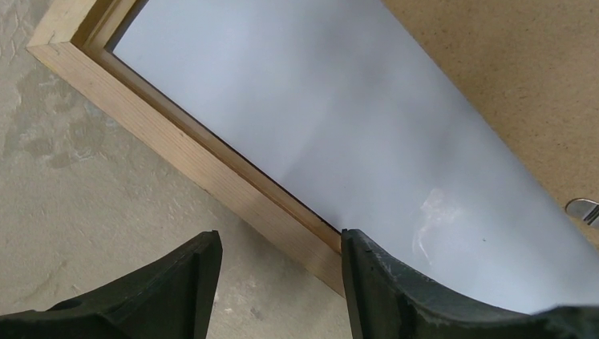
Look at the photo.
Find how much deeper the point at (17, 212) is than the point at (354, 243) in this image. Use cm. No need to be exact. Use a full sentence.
The extra depth of the point at (17, 212) over the point at (354, 243) is 5 centimetres.
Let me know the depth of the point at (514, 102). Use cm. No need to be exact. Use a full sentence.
The camera's distance to the point at (514, 102) comes out to 16 centimetres.
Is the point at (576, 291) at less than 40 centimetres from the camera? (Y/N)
Y.
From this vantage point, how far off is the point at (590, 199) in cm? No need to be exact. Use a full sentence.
As far as I can tell, the point at (590, 199) is 16 centimetres from the camera.
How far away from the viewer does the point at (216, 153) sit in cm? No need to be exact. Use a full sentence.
In this image, the depth of the point at (216, 153) is roughly 16 centimetres.
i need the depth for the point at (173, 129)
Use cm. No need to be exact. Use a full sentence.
From where the picture was taken, the point at (173, 129) is about 15 centimetres away.
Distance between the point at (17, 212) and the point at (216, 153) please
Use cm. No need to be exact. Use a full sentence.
In the real scene, the point at (17, 212) and the point at (216, 153) are separated by 11 centimetres, point to point.
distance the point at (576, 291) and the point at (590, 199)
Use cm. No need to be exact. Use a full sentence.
The point at (576, 291) and the point at (590, 199) sit about 5 centimetres from each other.
